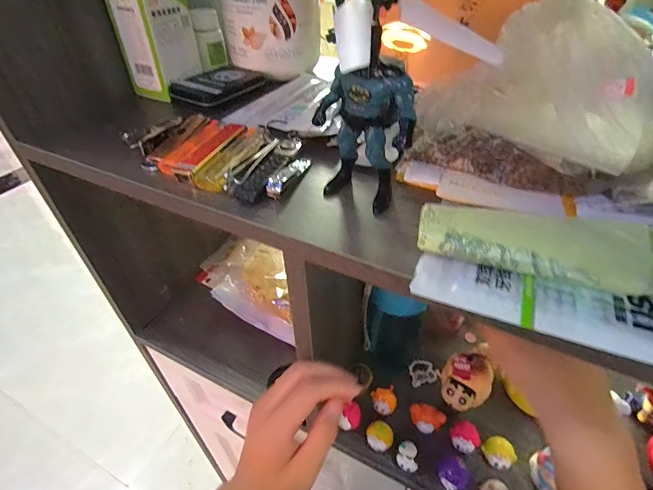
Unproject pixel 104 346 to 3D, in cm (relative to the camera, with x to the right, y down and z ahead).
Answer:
(-106.7, 48.9, 177.8)

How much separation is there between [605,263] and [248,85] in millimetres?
345

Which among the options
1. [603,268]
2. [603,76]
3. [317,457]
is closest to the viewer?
[603,268]

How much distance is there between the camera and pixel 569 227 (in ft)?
0.651

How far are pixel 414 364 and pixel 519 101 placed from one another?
0.330 meters

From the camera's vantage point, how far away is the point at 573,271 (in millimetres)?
178

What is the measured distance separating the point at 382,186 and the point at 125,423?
1706 millimetres

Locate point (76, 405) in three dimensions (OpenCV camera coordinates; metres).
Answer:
(-1.101, 0.706, 1.637)

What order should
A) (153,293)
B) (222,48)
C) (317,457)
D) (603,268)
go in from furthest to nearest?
1. (153,293)
2. (222,48)
3. (317,457)
4. (603,268)

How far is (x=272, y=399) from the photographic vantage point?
28.1 cm

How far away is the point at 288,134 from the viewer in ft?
1.003

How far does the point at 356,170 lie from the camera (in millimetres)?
274

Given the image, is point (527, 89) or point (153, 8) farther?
point (153, 8)

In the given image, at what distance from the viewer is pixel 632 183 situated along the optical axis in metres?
0.224

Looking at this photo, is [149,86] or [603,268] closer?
[603,268]

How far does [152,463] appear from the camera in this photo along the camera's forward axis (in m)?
1.355

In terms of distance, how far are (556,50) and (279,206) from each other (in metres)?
0.197

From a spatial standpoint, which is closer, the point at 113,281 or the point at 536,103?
the point at 536,103

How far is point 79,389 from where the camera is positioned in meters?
1.693

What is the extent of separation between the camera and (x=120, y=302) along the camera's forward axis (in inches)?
19.25

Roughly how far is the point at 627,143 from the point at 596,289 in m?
0.090

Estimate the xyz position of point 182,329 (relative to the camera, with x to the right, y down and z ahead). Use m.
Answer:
(-0.217, 0.128, 0.557)

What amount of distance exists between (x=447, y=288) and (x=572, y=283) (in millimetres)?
62
